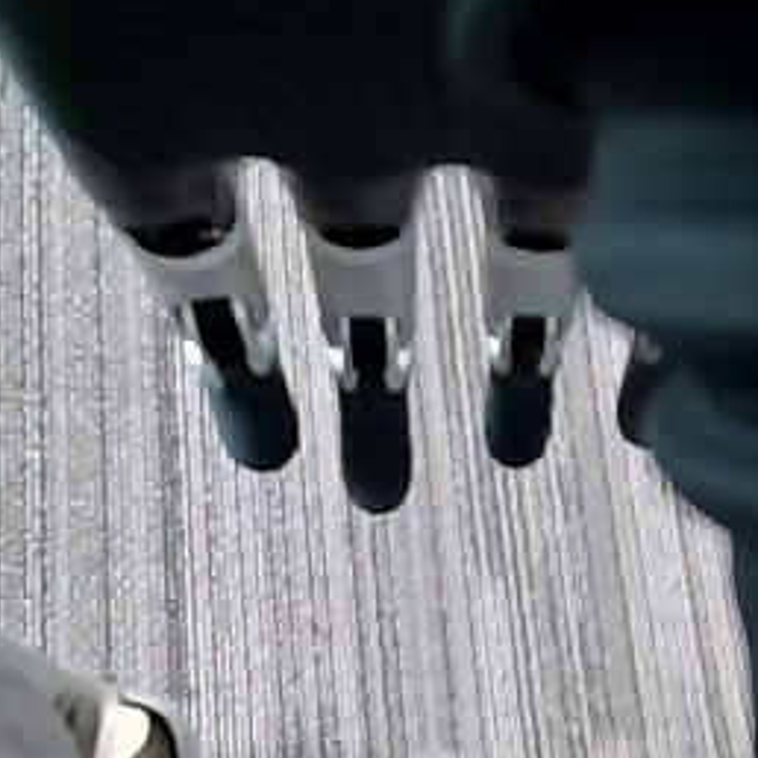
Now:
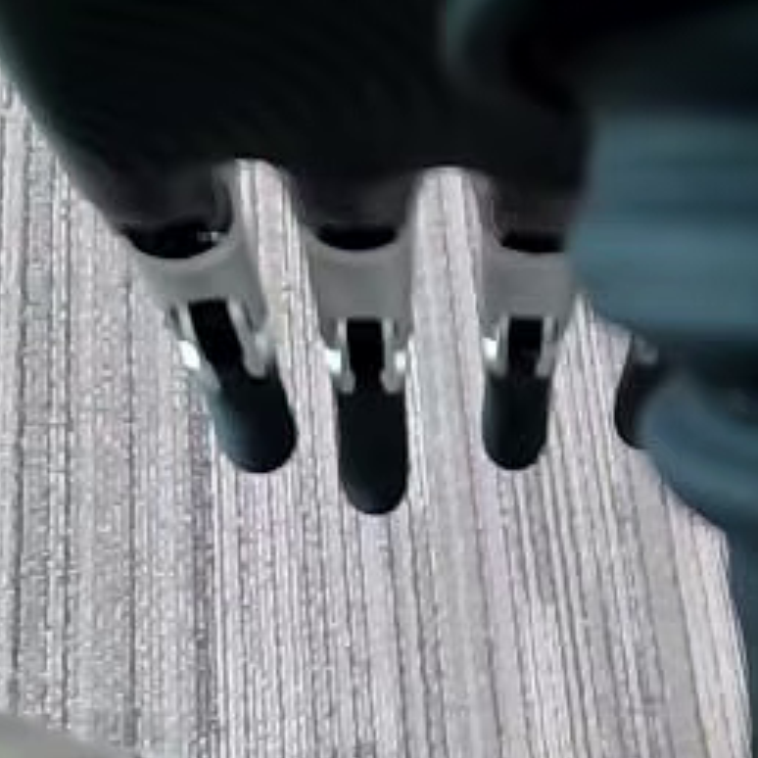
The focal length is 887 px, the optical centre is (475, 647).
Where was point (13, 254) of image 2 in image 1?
out of view
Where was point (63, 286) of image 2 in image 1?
[34, 267]
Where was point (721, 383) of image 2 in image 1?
on the gripper
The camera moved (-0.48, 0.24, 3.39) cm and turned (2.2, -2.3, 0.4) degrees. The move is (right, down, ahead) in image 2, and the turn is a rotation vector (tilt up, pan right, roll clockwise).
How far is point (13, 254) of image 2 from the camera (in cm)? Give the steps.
In image 1: out of view, so can't triangulate
Depth by eye ~ 45.0 cm
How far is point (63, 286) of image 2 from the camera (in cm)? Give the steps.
In image 1: (34, 267)
Lens distortion: small
With the camera's turn undone = (34, 267) rotated by (-2.2, 2.3, -0.4) degrees = (81, 316)
Parallax in y = 316 - 286 = 30 px
Pixels from centre = 316 - 647 = -331 px
Depth = (focal length * move down - pixels from centre * move ahead) / parallax = (887 * 0.24 - (-331) * 3.39) / 30 = (212.88 - (-1122.09)) / 30 = 1334.97 / 30 = 44.5 cm
